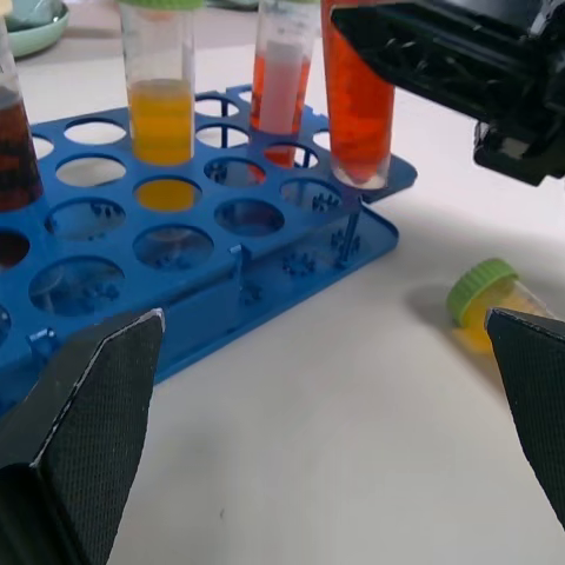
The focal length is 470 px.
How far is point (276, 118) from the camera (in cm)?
24.8
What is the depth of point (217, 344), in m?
0.190
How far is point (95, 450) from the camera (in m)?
0.068
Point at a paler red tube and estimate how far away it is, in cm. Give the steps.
Location: (284, 82)
Opposite edges: (255, 63), (310, 68)
Size in the image = √((310 − 255)² + (68 − 63)²) = 55 px
True size ≈ 2.8 cm
Depth = focal length × true size ÷ size in the image = 470 × 2.8 ÷ 55 = 23.9 cm
